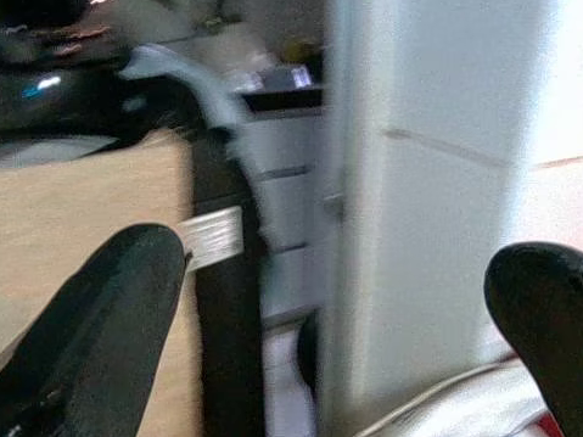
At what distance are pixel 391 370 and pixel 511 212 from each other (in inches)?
7.76

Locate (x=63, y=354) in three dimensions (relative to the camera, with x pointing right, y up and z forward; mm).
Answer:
(-28, -17, 61)

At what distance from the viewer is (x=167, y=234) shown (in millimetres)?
98

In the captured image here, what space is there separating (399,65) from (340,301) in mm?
221

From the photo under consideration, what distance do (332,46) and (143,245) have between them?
0.336 metres

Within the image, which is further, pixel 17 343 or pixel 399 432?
pixel 399 432

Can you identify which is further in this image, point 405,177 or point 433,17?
point 405,177

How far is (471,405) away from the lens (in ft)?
0.817

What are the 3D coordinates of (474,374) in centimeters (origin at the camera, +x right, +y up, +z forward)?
(10.3, -8.8, 27.3)

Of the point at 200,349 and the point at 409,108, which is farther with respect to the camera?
the point at 200,349

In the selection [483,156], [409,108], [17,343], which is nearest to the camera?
[17,343]

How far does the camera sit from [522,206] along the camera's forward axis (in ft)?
0.917

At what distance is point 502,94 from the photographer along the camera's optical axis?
27.7 centimetres

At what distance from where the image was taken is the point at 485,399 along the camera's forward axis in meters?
0.249

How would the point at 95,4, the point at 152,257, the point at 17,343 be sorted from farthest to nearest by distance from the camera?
the point at 95,4, the point at 152,257, the point at 17,343

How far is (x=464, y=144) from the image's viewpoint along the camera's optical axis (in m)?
0.307

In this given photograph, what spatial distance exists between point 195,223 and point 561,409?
0.344 metres

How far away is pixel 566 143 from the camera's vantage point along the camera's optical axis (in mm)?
273

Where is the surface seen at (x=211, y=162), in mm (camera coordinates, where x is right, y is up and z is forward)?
(-65, 46, 400)

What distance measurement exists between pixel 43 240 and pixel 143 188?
7.6 centimetres

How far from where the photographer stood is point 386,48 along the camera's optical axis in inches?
13.75

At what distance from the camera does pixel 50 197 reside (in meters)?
0.332

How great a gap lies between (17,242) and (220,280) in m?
0.162
